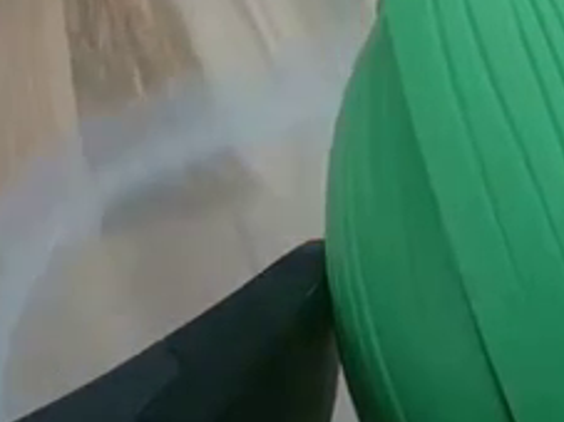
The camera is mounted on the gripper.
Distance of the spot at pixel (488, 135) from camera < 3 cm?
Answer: nope
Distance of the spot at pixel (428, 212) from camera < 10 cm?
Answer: yep
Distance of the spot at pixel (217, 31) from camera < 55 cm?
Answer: yep
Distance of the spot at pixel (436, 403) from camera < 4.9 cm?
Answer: nope
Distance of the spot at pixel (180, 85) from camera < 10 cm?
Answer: nope
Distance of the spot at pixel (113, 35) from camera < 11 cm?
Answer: nope
